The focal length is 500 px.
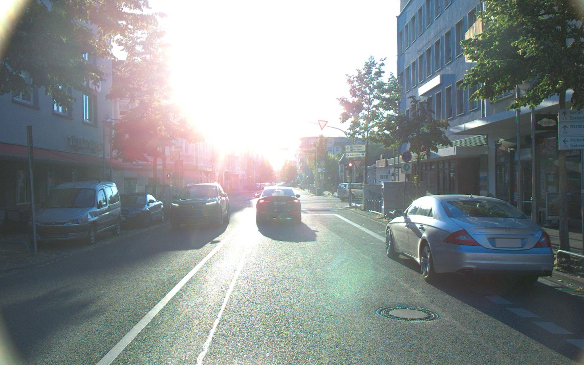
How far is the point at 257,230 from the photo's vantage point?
17.3 m

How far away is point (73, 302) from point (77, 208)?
8030mm

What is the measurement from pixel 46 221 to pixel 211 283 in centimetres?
771

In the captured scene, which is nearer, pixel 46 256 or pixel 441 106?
pixel 46 256

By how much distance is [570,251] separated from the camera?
10.7 metres

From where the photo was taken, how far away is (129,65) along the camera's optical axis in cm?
2607

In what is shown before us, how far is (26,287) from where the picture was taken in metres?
8.10

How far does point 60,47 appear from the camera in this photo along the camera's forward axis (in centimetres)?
1083

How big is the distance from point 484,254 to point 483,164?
18221mm

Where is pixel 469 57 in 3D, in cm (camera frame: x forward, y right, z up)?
(1187, 422, 284)

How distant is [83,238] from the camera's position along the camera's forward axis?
45.1 ft

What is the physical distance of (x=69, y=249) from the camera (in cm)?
1327

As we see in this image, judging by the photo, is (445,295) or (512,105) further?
(512,105)

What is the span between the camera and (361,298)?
6836 millimetres

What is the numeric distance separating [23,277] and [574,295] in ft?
30.4

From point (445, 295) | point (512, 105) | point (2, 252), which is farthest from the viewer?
point (2, 252)

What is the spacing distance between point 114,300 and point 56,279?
2.70 m

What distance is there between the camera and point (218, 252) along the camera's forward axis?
37.7ft

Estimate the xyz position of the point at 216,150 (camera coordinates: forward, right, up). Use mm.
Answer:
(77849, -11756, 4787)

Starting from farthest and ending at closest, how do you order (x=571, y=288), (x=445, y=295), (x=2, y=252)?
(x=2, y=252) → (x=571, y=288) → (x=445, y=295)

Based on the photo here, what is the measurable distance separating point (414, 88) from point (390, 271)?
28.8 meters

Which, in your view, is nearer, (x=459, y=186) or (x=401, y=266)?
(x=401, y=266)

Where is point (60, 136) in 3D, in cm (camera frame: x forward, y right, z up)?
(2296, -1054, 200)
